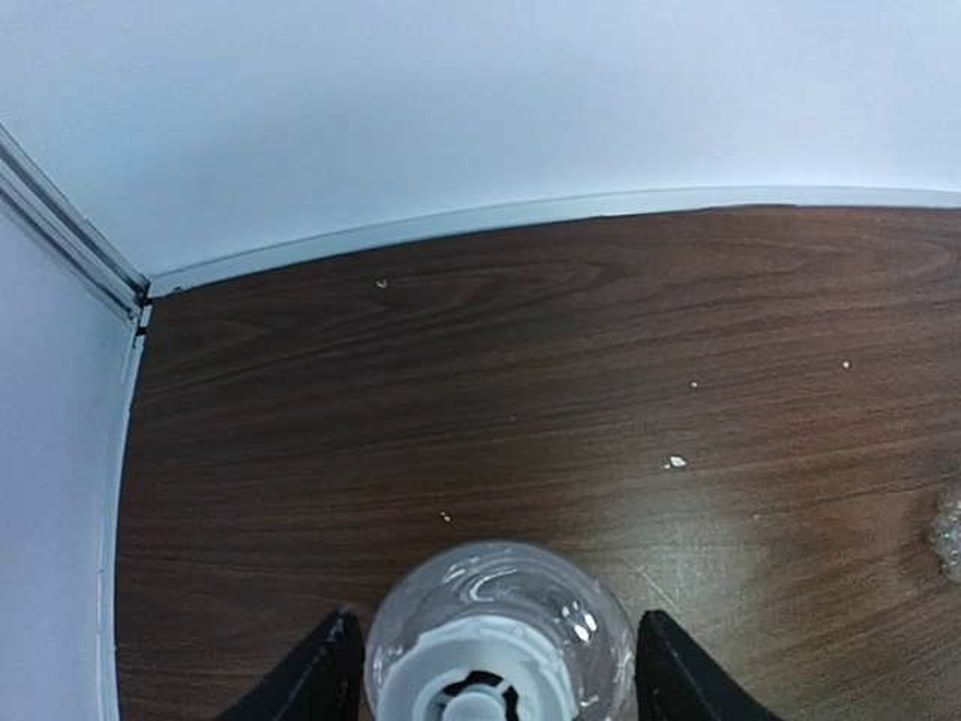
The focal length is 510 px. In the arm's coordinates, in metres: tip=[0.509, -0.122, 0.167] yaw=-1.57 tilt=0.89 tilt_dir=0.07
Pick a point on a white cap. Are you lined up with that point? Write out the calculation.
White cap: at (475, 667)
Spot straight below the gripper: (499, 637)
Gap right in the image: about -0.001 m
Gap up in the image: about -0.004 m
Image right, in the arm's axes = (cos(yaw), sin(yaw)) = (cos(-1.57), sin(-1.57)) = (0.001, -1.000)
Image up, in the arm's axes = (-sin(yaw), cos(yaw)) = (1.000, 0.001)
Move = gap right * image right + gap up * image up = -0.001 * (0.001, -1.000) + (-0.004) * (1.000, 0.001) = (-0.004, 0.001) m
New position = tip + move = (0.509, -0.122) + (-0.004, 0.001) = (0.505, -0.121) m
Distance to move = sqrt((-0.004)^2 + 0.001^2) = 0.004 m
Lined up (within 0.02 m)? 0.004 < 0.02, so yes
